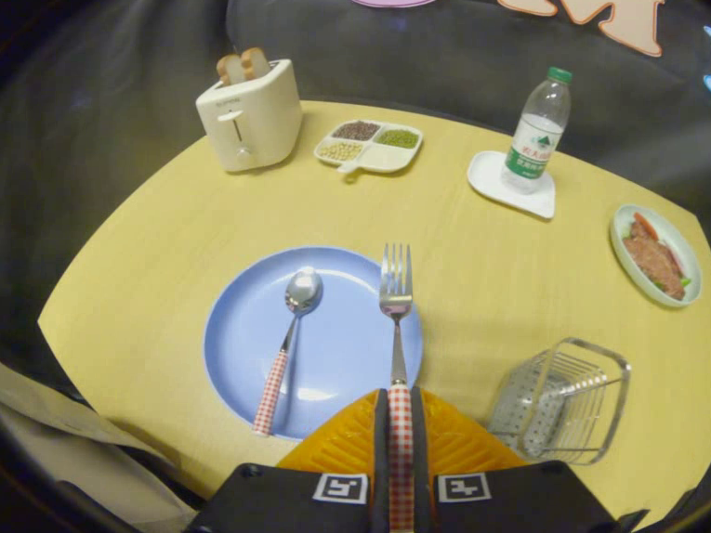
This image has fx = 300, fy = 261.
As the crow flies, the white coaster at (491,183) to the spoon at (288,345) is 38 cm.
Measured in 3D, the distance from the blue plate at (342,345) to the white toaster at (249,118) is 38 cm.
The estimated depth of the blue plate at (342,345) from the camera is 28 cm.
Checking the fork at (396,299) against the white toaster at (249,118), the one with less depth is the fork.
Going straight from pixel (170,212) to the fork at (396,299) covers 44 cm.
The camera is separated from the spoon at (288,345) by 27 cm.
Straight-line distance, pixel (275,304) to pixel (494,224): 29 cm.
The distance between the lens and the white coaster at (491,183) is 42 cm.
